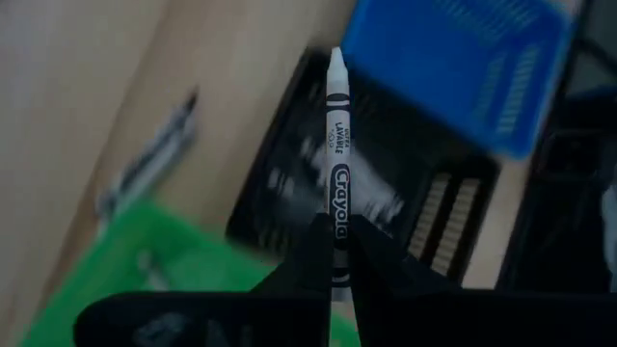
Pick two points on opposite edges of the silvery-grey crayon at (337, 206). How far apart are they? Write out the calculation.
Actual span ≈ 9.0 cm
Edges: (337, 47), (337, 300)
Span in pixels = 300 - 47 = 253 px
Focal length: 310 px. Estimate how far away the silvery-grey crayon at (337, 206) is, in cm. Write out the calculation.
Depth = focal length × actual span / span in pixels = 310 × 9.0 / 253 = 11.0 cm
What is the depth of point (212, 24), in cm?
19.7
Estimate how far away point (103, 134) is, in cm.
17.9
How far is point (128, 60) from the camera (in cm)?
18.2
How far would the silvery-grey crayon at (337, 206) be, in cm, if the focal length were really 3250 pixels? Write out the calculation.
Depth = focal length × actual span / span in pixels = 3250 × 9.0 / 253 = 115.6 cm
